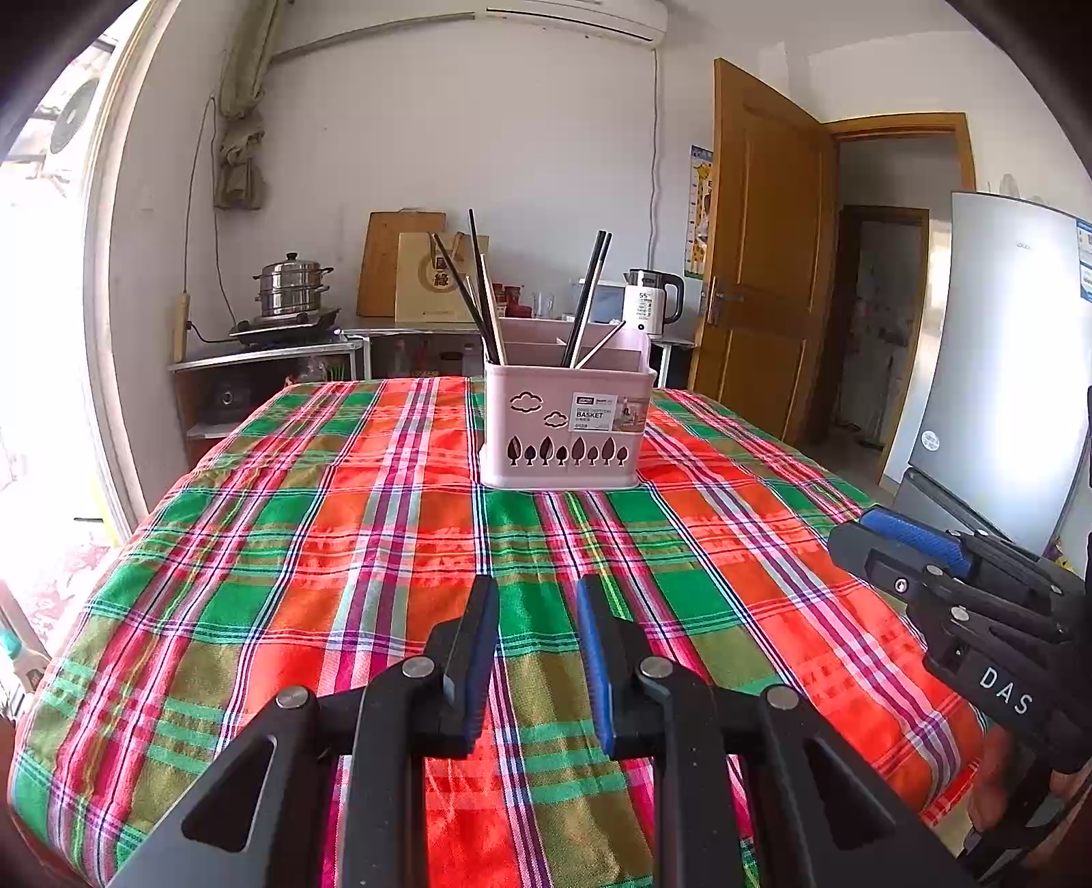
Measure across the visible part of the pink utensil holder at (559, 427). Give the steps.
Physical span ≈ 14.0 cm
Edge pixels: (485, 402), (647, 412)
Span in pixels = √((647 − 485)² + (412 − 402)²) = 162 px
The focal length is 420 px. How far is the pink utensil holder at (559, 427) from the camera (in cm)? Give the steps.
Depth = focal length × physical span ÷ span in pixels = 420 × 14.0 ÷ 162 = 36.3 cm
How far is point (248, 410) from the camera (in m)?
1.19
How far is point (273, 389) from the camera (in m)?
1.22
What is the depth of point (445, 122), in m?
1.21
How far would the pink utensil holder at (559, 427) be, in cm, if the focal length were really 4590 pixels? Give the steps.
Depth = focal length × physical span ÷ span in pixels = 4590 × 14.0 ÷ 162 = 396.7 cm
